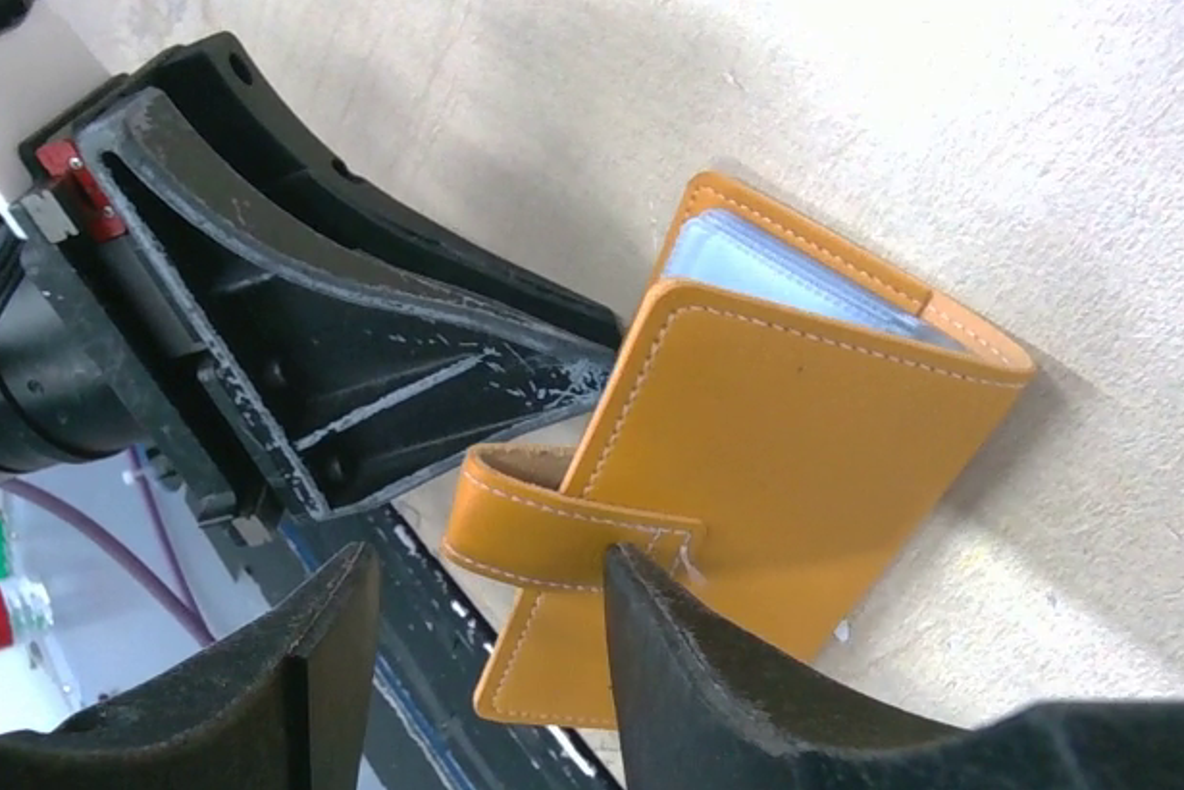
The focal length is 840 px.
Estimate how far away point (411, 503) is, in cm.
31.2
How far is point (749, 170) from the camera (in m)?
0.184
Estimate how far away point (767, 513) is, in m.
0.151
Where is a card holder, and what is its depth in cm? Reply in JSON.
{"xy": [815, 386], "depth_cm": 13.7}
